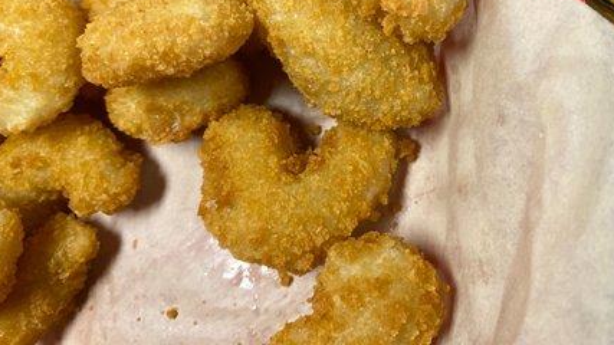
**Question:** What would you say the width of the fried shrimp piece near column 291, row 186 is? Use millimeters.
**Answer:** Roughly 35mm.

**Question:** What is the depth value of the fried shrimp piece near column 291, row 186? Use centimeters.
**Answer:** Looks like 31.1cm.

